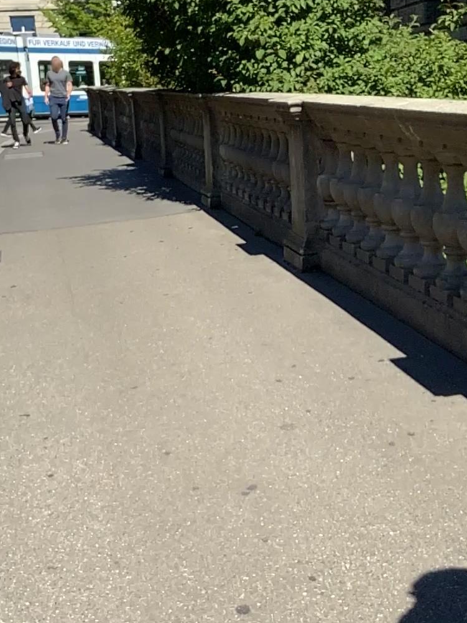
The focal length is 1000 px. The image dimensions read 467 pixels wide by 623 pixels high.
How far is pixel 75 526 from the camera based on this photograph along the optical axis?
118 inches

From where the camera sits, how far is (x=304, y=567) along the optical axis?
265cm

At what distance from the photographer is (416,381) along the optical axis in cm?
407

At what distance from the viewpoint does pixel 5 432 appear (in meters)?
3.77

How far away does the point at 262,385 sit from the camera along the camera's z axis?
13.5 ft

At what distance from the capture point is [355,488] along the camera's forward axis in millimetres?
3088

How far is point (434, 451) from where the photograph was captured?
3320 millimetres

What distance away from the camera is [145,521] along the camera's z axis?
117 inches

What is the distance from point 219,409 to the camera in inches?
153
